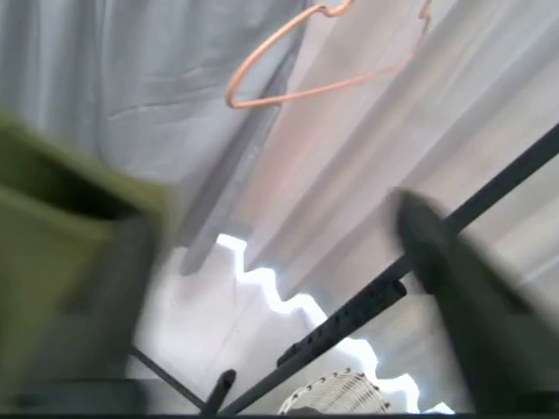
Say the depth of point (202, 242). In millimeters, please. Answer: 776 millimeters
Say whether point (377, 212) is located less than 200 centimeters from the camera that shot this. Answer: Yes
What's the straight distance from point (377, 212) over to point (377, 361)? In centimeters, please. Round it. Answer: 60 centimeters
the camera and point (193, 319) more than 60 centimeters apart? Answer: Yes
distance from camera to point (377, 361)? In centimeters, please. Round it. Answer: 137 centimeters
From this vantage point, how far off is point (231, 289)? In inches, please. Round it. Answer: 50 inches
